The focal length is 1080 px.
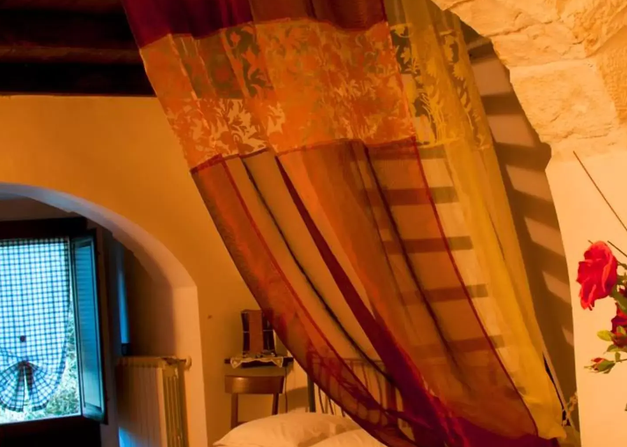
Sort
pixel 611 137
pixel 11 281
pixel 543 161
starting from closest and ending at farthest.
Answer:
pixel 611 137 < pixel 543 161 < pixel 11 281

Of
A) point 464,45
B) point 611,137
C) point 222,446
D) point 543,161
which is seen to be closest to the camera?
point 611,137

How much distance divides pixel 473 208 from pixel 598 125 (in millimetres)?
561

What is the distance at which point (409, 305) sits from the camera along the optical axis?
2.66 meters

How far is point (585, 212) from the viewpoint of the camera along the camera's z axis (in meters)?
2.42

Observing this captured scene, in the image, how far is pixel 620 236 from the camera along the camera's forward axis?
2.33m

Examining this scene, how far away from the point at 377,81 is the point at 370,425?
870mm

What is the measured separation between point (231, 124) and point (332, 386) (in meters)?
0.66

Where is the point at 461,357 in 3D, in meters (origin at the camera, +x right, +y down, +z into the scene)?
(0.37, 0.34, 2.71)

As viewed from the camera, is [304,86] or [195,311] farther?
[195,311]

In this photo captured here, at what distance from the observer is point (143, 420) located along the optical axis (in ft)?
24.0

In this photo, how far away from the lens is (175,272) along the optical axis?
6277 mm

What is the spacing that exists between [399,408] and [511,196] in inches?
52.4

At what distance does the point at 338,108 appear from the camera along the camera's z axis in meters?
2.69

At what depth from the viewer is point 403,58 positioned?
9.32 feet

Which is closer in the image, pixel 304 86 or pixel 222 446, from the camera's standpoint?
pixel 304 86

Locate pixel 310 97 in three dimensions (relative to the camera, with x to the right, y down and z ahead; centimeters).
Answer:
(0, -30, 264)

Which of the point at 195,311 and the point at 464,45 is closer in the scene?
the point at 464,45

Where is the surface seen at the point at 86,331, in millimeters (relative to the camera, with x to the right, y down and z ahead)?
(-1677, 806, 8320)

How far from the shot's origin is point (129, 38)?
16.2 ft

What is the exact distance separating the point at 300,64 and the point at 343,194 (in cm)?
33

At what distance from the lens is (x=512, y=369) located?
9.13 feet

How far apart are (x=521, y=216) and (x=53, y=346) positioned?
5.46 m
